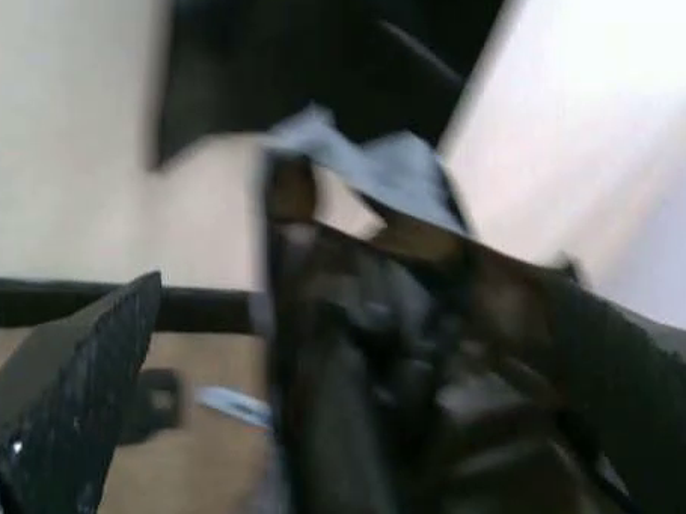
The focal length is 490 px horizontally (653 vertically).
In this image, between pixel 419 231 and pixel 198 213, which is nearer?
pixel 419 231

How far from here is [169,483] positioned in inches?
17.94

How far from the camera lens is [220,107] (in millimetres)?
404

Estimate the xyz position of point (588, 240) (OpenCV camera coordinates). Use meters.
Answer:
(0.375, -0.017, 0.773)

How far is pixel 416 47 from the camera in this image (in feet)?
1.345

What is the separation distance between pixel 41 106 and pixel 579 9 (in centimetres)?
51.7

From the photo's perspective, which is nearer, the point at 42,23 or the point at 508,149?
the point at 42,23

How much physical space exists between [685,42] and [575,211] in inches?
7.61

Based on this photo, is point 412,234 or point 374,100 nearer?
point 412,234

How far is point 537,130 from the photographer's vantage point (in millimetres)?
603

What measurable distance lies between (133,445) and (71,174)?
0.200 meters

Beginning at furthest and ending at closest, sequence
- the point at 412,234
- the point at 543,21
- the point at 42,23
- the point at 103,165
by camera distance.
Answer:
the point at 543,21 → the point at 103,165 → the point at 42,23 → the point at 412,234

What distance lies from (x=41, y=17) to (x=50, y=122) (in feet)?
0.218

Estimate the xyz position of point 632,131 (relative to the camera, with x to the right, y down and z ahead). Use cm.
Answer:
(37.7, -12.1, 66.7)

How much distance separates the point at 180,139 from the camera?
1.294ft

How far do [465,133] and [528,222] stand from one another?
0.190 metres

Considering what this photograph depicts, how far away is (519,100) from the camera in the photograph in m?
0.567

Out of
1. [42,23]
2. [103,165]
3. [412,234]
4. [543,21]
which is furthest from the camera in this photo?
[543,21]

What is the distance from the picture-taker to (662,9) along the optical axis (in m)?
0.571

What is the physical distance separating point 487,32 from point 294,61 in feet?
0.512

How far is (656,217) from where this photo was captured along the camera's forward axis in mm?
747

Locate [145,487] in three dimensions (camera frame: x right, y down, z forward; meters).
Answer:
(-0.187, 0.164, 0.443)

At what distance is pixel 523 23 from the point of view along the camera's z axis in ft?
1.678
